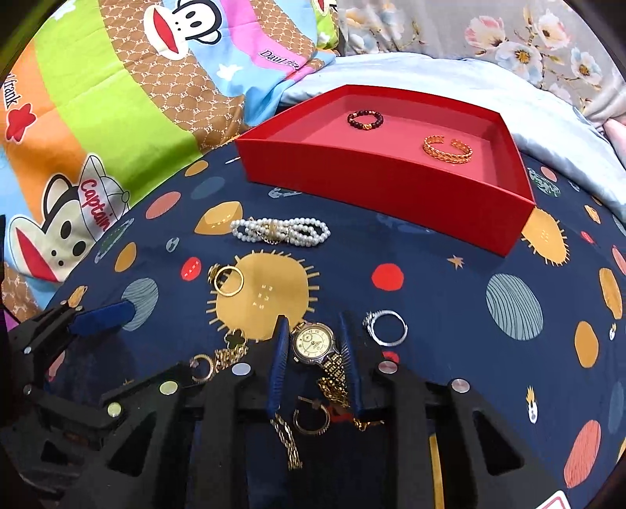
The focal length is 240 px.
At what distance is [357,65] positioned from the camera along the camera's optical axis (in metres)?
0.532

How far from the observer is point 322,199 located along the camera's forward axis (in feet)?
0.629

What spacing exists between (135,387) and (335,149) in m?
0.169

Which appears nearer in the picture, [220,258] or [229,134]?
[220,258]

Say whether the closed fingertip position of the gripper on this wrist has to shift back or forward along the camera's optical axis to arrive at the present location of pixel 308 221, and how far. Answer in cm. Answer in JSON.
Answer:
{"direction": "forward", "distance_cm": 4.1}

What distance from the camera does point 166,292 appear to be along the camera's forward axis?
0.156 metres

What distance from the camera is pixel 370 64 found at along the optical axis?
0.553m

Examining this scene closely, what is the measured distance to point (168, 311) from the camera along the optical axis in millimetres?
146

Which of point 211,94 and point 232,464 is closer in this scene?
point 232,464

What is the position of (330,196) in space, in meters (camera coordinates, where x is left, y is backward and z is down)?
(-0.013, -0.187, -0.053)

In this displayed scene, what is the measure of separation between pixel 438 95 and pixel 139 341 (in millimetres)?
425

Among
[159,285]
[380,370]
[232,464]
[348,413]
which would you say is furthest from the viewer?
[159,285]

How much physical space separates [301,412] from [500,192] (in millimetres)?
158

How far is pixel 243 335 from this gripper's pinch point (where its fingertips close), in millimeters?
41

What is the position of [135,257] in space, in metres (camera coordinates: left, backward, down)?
(0.171, -0.187, -0.006)

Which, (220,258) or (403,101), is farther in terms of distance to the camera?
(403,101)

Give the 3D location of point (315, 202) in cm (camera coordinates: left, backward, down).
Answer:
(-0.1, -19.1, -4.9)

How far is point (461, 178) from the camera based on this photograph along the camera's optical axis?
11.4cm

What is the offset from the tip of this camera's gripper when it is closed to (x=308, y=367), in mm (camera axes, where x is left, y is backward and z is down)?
(4, 15, 15)

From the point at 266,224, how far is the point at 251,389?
0.394 feet

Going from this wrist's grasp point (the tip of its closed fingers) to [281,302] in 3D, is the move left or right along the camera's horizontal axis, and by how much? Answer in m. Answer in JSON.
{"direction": "left", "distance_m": 0.020}

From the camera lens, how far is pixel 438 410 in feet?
0.205

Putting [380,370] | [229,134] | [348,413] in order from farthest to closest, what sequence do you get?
1. [229,134]
2. [348,413]
3. [380,370]

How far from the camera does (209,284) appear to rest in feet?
0.511

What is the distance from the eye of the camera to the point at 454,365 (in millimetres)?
101

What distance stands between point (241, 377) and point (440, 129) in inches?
14.00

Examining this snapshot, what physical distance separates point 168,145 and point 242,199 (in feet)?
0.631
